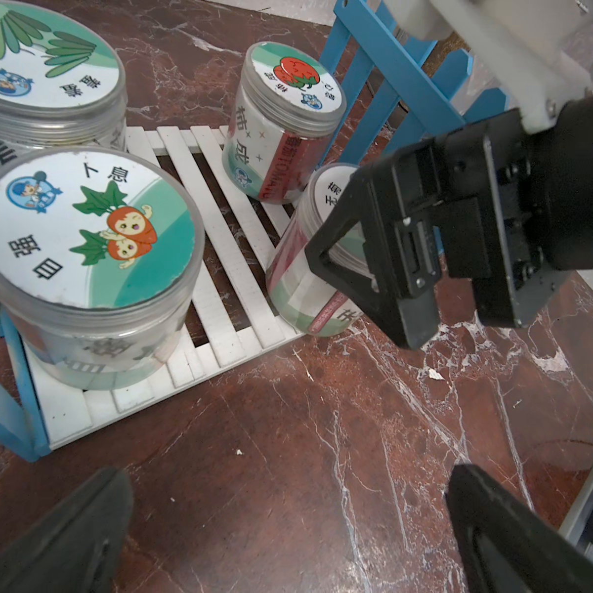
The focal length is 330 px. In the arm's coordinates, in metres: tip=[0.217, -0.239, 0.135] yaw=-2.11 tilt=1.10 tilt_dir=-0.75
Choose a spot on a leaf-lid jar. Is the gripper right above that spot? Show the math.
Leaf-lid jar: at (21, 56)
Going straight down, the gripper lands at: (205, 507)
Gap right in the picture ~ -0.132 m
Gap up in the picture ~ 0.169 m
Picture right, in the arm's axes = (cos(yaw), sin(yaw)) = (cos(-2.11), sin(-2.11)) = (-0.513, -0.858)
Picture up, in the arm's axes = (-sin(yaw), cos(yaw)) = (0.858, -0.513)
Move = gap right * picture right + gap up * picture up = -0.132 * (-0.513, -0.858) + 0.169 * (0.858, -0.513) = (0.213, 0.027) m
New position = tip + move = (0.217, -0.239) + (0.213, 0.027) = (0.430, -0.212) m
Distance to move = sqrt(0.213**2 + 0.027**2) = 0.215 m
Lined up (within 0.02 m)? 0.215 >= 0.02, so no
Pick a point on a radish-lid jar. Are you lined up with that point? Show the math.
Radish-lid jar: at (83, 230)
Going straight down, the gripper lands at: (205, 507)
Gap right in the picture ~ -0.078 m
Gap up in the picture ~ 0.082 m
Picture right, in the arm's axes = (cos(yaw), sin(yaw)) = (cos(-2.11), sin(-2.11)) = (-0.513, -0.858)
Picture up, in the arm's axes = (-sin(yaw), cos(yaw)) = (0.858, -0.513)
Move = gap right * picture right + gap up * picture up = -0.078 * (-0.513, -0.858) + 0.082 * (0.858, -0.513) = (0.110, 0.025) m
New position = tip + move = (0.217, -0.239) + (0.110, 0.025) = (0.327, -0.214) m
Distance to move = sqrt(0.110**2 + 0.025**2) = 0.113 m
Lined up (within 0.02 m)? 0.113 >= 0.02, so no
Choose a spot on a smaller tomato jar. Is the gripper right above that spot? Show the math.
Smaller tomato jar: at (293, 81)
Going straight down, the gripper lands at: (205, 507)
Gap right in the picture ~ 0.011 m
Gap up in the picture ~ 0.252 m
Picture right, in the arm's axes = (cos(yaw), sin(yaw)) = (cos(-2.11), sin(-2.11)) = (-0.513, -0.858)
Picture up, in the arm's axes = (-sin(yaw), cos(yaw)) = (0.858, -0.513)
Move = gap right * picture right + gap up * picture up = 0.011 * (-0.513, -0.858) + 0.252 * (0.858, -0.513) = (0.211, -0.139) m
New position = tip + move = (0.217, -0.239) + (0.211, -0.139) = (0.428, -0.378) m
Distance to move = sqrt(0.211**2 + (-0.139)**2) = 0.253 m
Lined up (within 0.02 m)? 0.253 >= 0.02, so no
